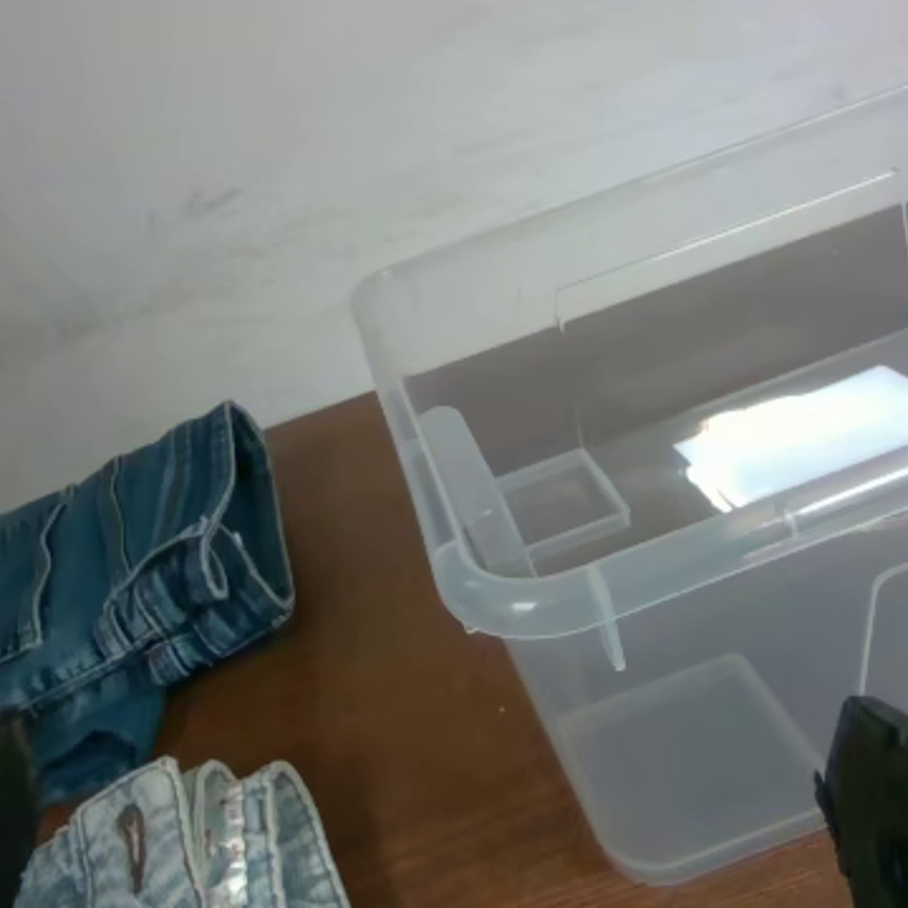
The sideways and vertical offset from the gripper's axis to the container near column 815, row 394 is 20.4 cm to the right and 9.3 cm down.
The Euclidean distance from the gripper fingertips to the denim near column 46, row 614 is 36.9 cm.
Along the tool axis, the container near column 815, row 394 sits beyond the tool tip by 34.3 cm.
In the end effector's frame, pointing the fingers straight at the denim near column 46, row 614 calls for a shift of 19.6 cm to the left and 17.7 cm down.
